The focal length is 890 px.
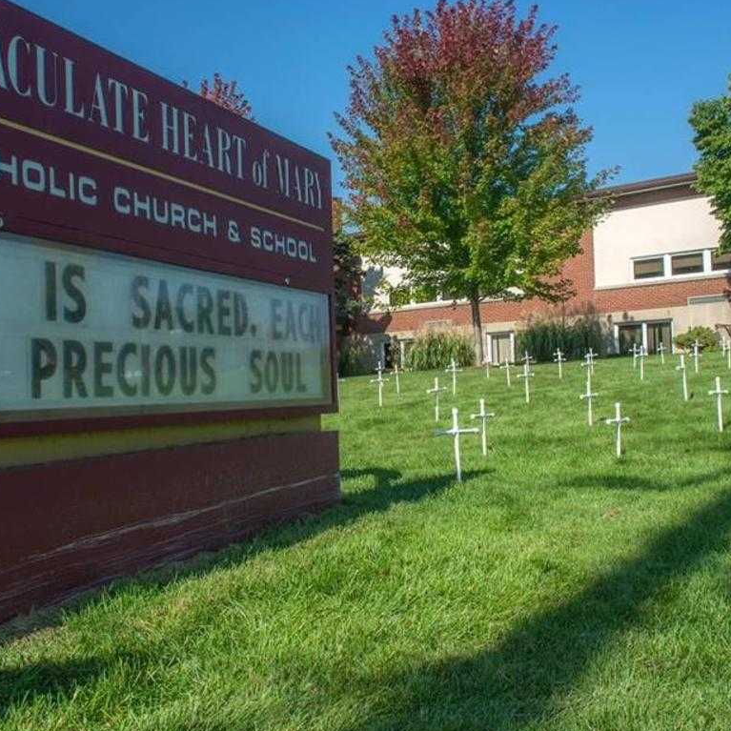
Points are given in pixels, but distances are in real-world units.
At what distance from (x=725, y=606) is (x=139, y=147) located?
399 centimetres

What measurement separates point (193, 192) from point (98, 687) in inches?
130

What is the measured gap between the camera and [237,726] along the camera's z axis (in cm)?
295

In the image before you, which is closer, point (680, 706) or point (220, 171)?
point (680, 706)

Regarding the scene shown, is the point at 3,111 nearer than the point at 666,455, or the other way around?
the point at 3,111

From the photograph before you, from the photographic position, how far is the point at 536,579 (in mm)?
4640

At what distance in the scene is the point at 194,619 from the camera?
13.2 ft

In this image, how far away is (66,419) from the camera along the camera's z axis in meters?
4.46

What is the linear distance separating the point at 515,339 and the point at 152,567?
103ft

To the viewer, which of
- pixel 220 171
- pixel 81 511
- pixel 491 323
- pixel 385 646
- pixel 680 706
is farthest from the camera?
pixel 491 323

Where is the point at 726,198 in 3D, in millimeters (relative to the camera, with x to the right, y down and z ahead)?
(12200, -5634, 29865)

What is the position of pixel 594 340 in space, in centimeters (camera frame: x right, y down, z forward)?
(854, -93, 3305)

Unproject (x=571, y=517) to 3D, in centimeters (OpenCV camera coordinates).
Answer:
(147, 109, 631)

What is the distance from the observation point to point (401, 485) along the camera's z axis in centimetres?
830

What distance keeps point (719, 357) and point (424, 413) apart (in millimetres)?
10874

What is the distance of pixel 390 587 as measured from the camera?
4.50 meters

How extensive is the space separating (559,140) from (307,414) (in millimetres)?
20734

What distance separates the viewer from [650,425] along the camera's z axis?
12067 millimetres

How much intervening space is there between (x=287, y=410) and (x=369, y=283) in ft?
112

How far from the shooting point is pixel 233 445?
19.0 ft

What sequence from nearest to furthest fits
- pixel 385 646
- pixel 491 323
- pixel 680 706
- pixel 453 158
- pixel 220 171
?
pixel 680 706 → pixel 385 646 → pixel 220 171 → pixel 453 158 → pixel 491 323

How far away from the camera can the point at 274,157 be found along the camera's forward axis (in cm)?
659
